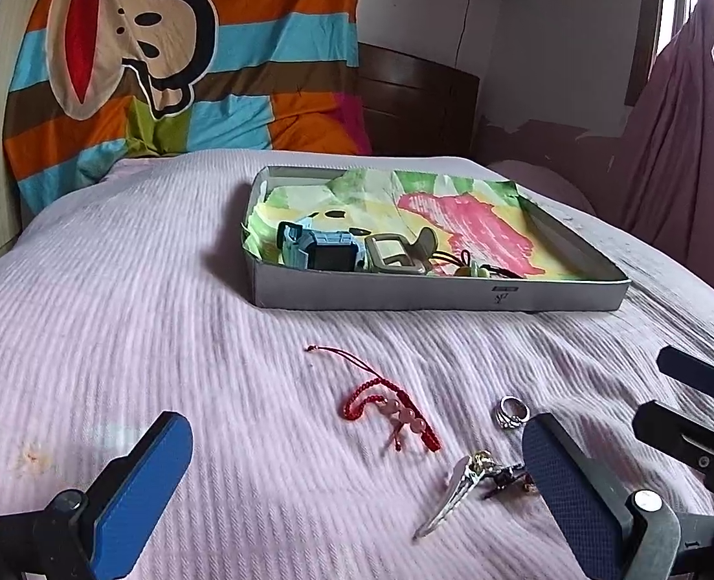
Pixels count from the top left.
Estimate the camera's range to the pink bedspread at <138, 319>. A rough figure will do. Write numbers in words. Eighteen centimetres.
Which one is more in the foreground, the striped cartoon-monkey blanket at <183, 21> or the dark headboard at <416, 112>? The striped cartoon-monkey blanket.
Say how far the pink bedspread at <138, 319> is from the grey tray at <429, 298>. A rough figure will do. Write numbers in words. Nineteen centimetres.
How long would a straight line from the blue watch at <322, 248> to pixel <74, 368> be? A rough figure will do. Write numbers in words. Eighteen centimetres.
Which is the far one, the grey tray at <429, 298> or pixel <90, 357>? The grey tray at <429, 298>.
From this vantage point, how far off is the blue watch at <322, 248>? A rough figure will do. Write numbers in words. Twenty-seven centimetres.
